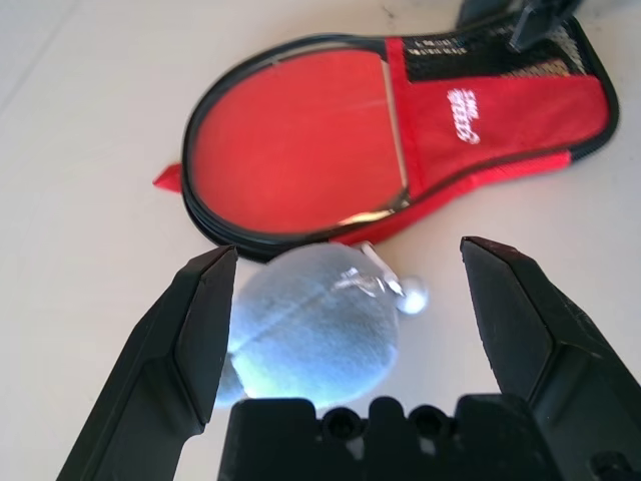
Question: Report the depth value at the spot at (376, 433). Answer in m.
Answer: 0.061m or so.

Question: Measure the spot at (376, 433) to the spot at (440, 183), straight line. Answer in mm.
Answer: The distance is about 203mm.

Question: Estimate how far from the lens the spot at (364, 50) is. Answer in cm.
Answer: Its depth is about 30.2cm.

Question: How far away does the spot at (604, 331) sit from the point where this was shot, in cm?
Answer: It's roughly 20.1cm from the lens.

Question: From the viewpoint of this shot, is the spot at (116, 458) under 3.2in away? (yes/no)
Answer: yes

